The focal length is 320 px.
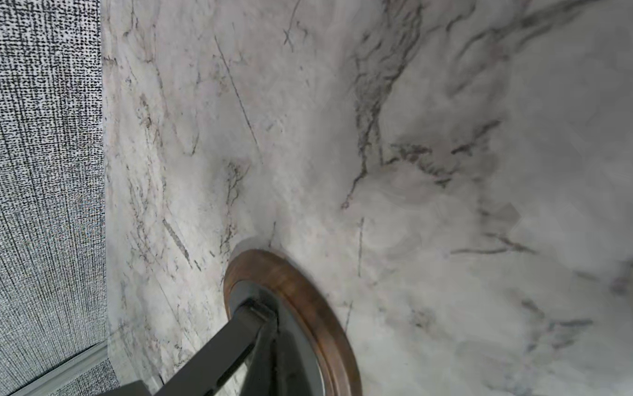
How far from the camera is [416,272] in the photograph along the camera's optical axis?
0.352 ft

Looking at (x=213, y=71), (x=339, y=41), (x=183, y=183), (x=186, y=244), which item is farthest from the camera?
(x=186, y=244)

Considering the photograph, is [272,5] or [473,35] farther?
[272,5]

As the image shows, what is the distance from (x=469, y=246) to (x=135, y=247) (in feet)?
1.091

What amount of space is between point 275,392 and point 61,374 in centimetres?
105.0

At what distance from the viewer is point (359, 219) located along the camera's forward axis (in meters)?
0.115

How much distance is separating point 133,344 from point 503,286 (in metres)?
0.573

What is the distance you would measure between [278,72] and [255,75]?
0.046 feet

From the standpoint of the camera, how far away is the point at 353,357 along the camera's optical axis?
139 millimetres

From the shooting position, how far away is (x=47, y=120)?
286 millimetres

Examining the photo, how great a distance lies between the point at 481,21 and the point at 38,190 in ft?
1.536

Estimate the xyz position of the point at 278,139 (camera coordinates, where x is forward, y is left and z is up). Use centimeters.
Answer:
(12.8, 1.6, 2.3)

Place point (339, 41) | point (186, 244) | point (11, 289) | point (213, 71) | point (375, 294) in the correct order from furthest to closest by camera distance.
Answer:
point (11, 289), point (186, 244), point (213, 71), point (375, 294), point (339, 41)

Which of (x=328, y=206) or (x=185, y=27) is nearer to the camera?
(x=328, y=206)

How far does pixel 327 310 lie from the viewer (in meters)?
0.139

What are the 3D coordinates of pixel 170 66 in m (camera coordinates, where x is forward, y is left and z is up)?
(0.166, 0.084, 0.071)

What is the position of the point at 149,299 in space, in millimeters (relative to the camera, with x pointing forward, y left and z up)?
(345, 193, -108)

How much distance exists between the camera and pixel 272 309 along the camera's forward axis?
149 millimetres

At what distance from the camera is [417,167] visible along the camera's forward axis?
9.5 cm

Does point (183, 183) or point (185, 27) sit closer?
point (185, 27)

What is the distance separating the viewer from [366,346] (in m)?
0.133

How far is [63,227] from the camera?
42.2cm

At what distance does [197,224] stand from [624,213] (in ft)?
0.633
